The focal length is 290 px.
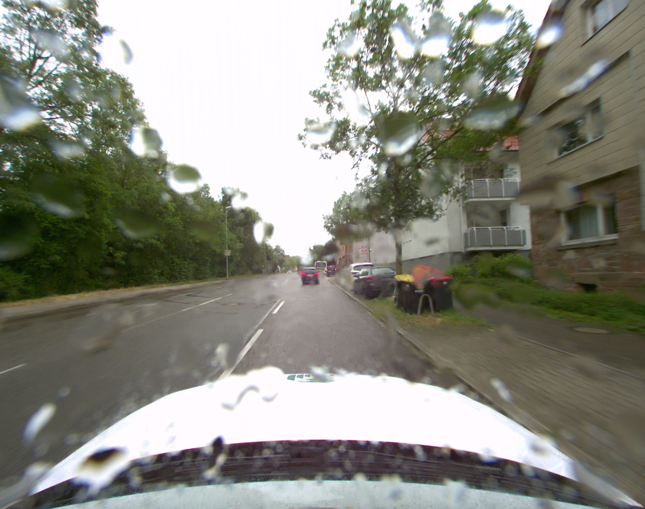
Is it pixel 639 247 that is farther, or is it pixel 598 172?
pixel 598 172

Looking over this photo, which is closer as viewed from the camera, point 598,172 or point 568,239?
point 598,172

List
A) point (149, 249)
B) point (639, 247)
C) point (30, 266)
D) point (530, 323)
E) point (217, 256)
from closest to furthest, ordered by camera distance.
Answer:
point (530, 323), point (639, 247), point (30, 266), point (149, 249), point (217, 256)

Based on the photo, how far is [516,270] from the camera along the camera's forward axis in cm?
1134

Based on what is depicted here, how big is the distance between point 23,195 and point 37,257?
3.49 meters

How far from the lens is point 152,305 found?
437 inches

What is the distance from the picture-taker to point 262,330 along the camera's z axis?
6.68 meters

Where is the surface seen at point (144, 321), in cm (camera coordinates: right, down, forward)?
(-496, 183, 764)

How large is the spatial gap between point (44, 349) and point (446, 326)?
8158 mm

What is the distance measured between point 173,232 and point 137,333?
24.0 metres

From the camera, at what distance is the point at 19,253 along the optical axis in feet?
47.4

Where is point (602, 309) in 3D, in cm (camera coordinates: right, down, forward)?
(626, 124, 683)

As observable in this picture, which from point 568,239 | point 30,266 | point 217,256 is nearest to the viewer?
point 568,239

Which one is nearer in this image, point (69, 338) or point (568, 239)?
point (69, 338)

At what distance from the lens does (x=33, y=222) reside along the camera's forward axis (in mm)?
14986

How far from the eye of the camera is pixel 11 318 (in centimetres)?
919

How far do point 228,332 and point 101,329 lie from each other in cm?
328

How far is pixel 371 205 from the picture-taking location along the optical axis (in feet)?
32.7

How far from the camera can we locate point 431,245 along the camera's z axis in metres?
19.1

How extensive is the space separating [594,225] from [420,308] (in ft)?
19.2

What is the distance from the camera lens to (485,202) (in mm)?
17037

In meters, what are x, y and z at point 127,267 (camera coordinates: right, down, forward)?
(-17.89, 1.18, 25.26)

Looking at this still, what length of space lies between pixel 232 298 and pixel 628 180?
13.3 meters
